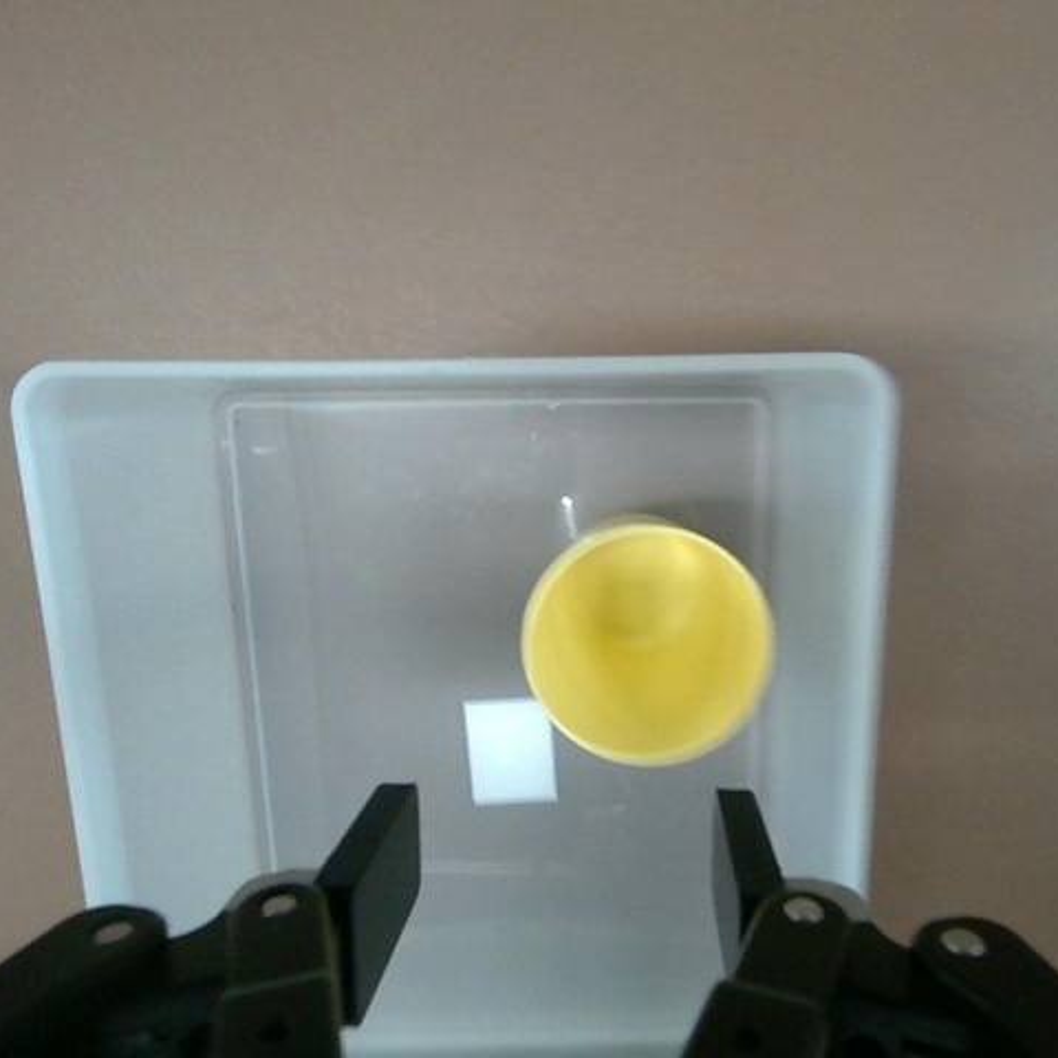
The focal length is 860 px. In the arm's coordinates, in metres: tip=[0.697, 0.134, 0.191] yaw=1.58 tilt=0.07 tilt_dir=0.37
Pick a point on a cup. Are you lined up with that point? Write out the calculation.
Cup: at (646, 640)
Spot straight below the gripper: (581, 648)
Error right in the image ≈ 0.026 m
Error up in the image ≈ -0.007 m
Image right, in the arm's axes = (cos(yaw), sin(yaw)) = (cos(1.58), sin(1.58)) = (-0.009, 1.000)
Image up, in the arm's axes = (-sin(yaw), cos(yaw)) = (-1.000, -0.009)
Move = error right * image right + error up * image up = 0.026 * (-0.009, 1.000) + (-0.007) * (-1.000, -0.009) = (0.007, 0.026) m
Goal = tip + move = (0.697, 0.134) + (0.007, 0.026) = (0.704, 0.160) m
Length of the move = sqrt(0.007^2 + 0.026^2) = 0.027 m
Lined up (within 0.02 m)? 0.027 >= 0.02, so no
